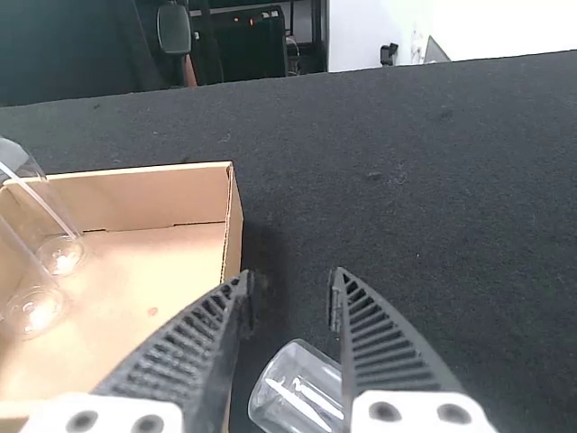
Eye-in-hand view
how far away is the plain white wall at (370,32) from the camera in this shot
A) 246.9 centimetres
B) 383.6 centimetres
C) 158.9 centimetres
C)
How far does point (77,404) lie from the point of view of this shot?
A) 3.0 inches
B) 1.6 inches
A)
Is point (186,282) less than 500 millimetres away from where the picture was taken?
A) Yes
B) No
A)
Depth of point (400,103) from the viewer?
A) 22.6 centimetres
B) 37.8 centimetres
B)
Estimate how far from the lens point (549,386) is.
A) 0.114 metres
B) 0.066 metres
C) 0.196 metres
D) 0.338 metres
C)
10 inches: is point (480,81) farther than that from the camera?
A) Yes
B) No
A)
